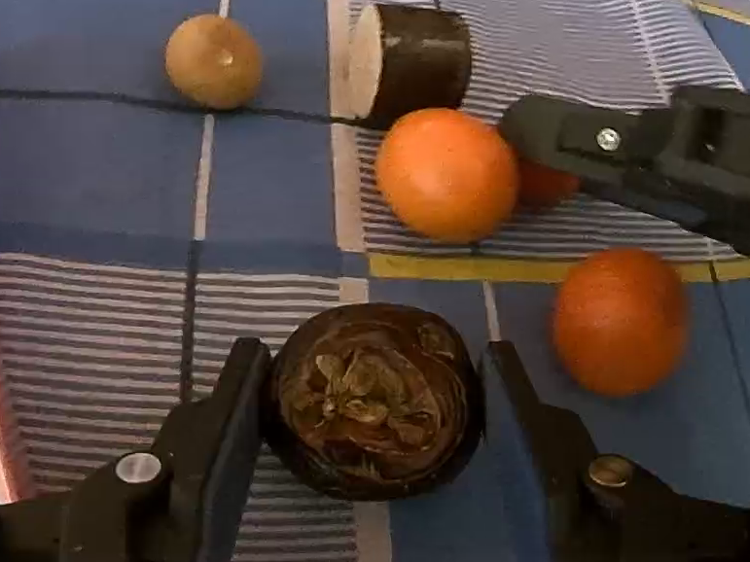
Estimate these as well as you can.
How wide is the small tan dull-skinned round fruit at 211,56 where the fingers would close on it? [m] 0.027m
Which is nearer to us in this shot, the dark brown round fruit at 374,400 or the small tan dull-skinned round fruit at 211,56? the dark brown round fruit
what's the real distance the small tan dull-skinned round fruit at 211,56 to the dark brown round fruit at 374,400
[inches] 3.9in
